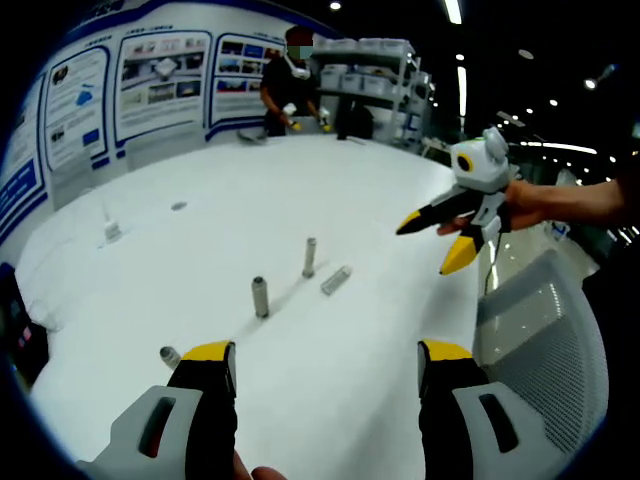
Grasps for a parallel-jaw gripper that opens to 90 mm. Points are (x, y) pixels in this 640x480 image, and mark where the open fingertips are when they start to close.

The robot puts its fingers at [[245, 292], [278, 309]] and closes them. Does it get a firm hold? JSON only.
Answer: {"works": true}

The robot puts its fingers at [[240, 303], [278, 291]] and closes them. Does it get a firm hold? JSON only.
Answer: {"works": true}

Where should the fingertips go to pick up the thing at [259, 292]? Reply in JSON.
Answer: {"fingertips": [[233, 310], [286, 290]]}

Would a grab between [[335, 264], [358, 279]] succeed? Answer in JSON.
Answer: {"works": true}

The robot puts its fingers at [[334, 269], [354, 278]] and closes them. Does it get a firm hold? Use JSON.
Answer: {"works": true}

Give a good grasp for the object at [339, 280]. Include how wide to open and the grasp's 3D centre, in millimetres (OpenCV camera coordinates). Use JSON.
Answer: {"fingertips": [[332, 265], [355, 284]], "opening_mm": 47, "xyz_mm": [29, 41, 294]}

